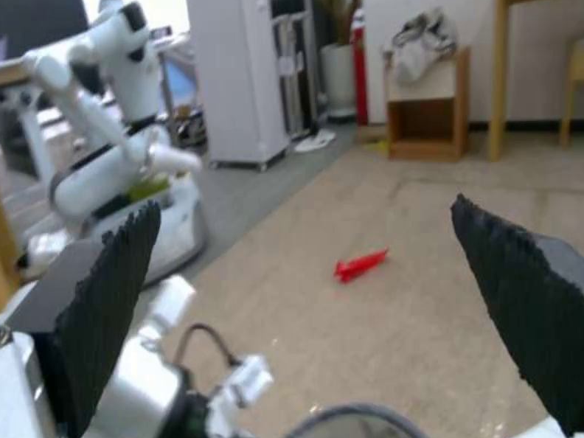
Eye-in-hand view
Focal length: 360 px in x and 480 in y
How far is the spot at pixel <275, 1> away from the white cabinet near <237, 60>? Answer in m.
Approximately 0.890 m.
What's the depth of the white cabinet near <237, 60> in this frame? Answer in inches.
Approximately 94.4 in.
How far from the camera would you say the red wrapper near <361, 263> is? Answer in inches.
Approximately 53.0 in.
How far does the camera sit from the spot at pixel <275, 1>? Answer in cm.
Approximately 303.1 cm.
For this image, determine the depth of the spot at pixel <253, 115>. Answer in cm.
Approximately 247.2 cm.
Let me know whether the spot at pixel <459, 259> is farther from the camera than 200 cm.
No.
